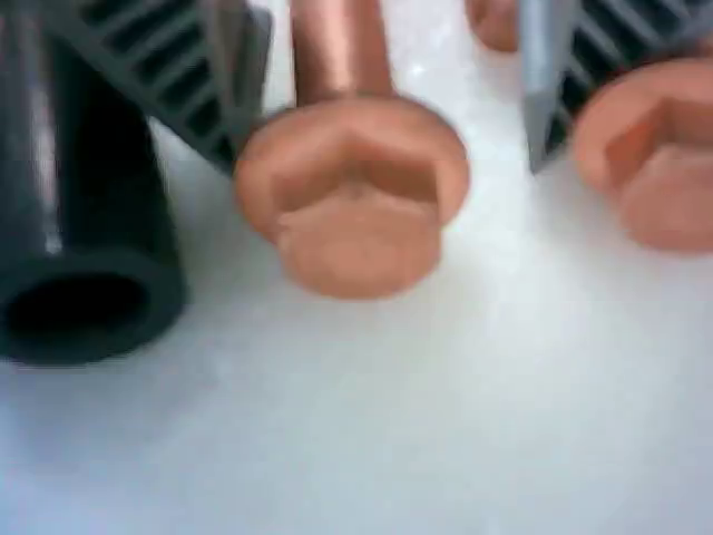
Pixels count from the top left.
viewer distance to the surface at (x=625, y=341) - 12 centimeters
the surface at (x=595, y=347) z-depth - 12 centimeters
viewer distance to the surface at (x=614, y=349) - 12 centimeters
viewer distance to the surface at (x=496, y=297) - 12 centimeters
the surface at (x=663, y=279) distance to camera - 11 centimeters
